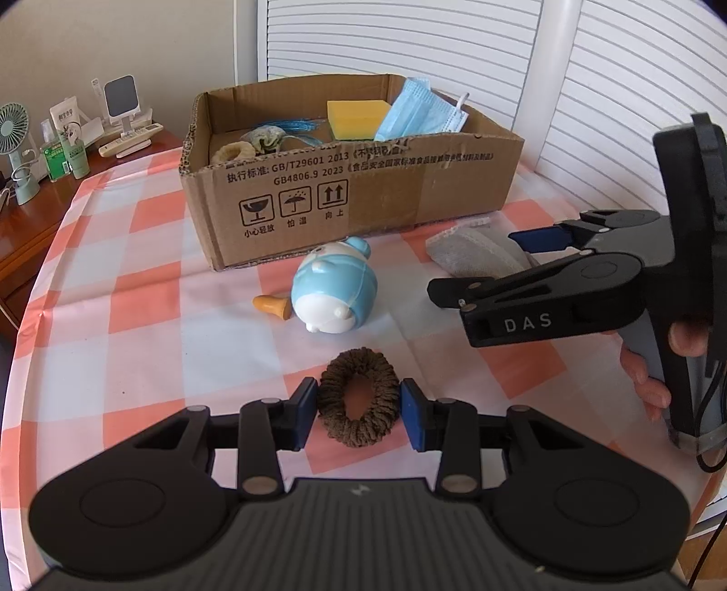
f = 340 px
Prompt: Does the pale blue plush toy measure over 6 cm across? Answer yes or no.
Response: No

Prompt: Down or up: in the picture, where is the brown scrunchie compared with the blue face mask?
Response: down

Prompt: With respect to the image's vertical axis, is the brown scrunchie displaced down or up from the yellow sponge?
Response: down

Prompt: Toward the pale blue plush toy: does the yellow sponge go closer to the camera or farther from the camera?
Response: closer

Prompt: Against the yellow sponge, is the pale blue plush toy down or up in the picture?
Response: down

